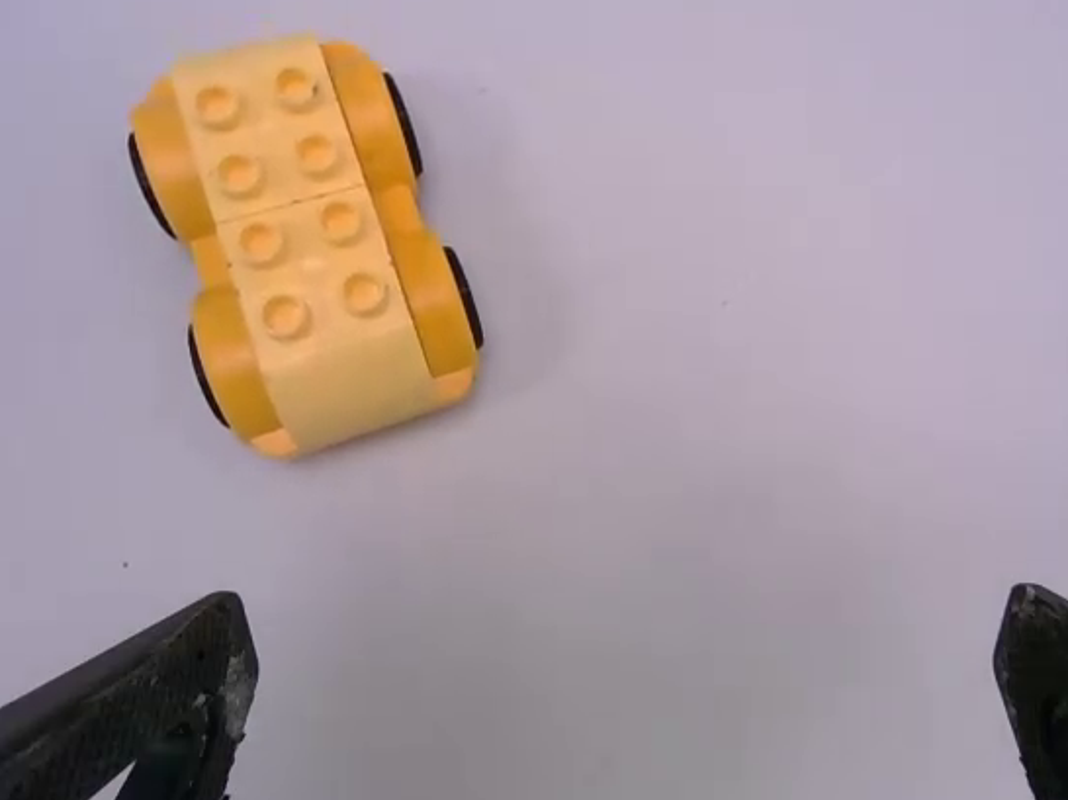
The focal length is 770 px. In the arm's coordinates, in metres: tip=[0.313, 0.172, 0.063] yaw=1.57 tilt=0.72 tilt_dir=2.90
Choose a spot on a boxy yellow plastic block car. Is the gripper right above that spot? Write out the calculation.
Boxy yellow plastic block car: at (335, 327)
Going straight down, the gripper lands at: (547, 586)
Error right in the image ≈ -0.049 m
Error up in the image ≈ 0.054 m
Image right, in the arm's axes = (cos(yaw), sin(yaw)) = (cos(1.57), sin(1.57)) = (0.001, 1.000)
Image up, in the arm's axes = (-sin(yaw), cos(yaw)) = (-1.000, 0.001)
Move = error right · image right + error up · image up = -0.049 · (0.001, 1.000) + 0.054 · (-1.000, 0.001) = (-0.054, -0.049) m
Goal = tip + move = (0.313, 0.172) + (-0.054, -0.049) = (0.259, 0.123) m
Length of the move = √((-0.054)² + (-0.049)²) = 0.073 m
Lined up (within 0.02 m)? 0.073 ≥ 0.02, so no
